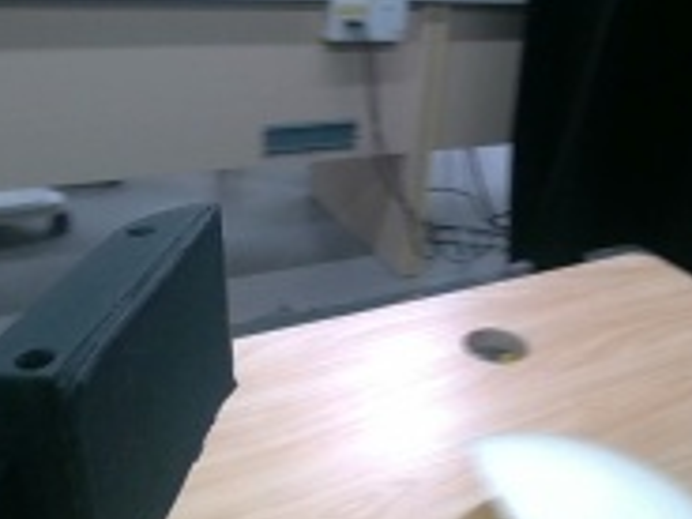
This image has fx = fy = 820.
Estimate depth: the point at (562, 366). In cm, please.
Maybe 60.0cm.
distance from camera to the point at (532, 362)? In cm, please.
The camera is 60.2cm from the point at (532, 362).
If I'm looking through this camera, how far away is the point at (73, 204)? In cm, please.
Somewhere near 224.1cm.
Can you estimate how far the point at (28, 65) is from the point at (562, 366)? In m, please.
1.165m or so.
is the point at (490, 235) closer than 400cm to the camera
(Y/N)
Y
